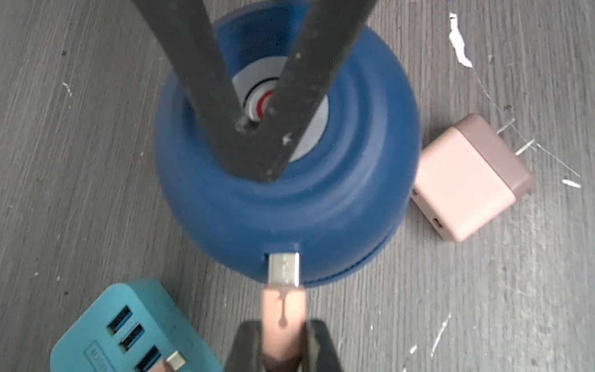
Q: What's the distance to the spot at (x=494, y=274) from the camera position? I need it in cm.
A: 20.0
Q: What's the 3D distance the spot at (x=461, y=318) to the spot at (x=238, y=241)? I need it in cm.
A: 14.3
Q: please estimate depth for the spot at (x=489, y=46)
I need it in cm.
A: 21.9
